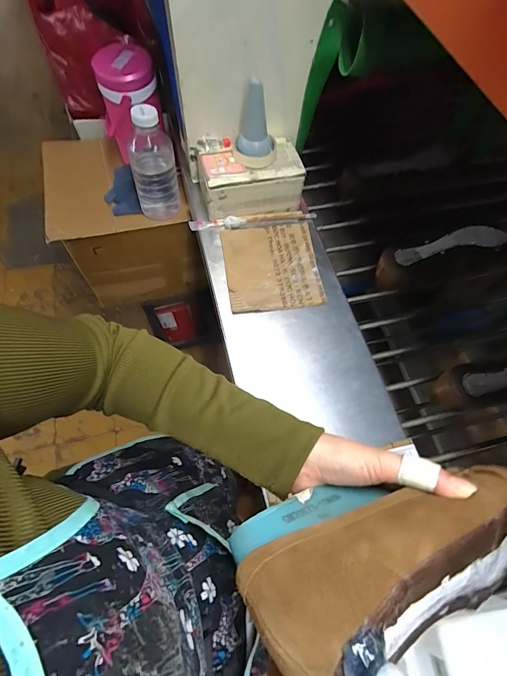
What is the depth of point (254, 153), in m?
0.623
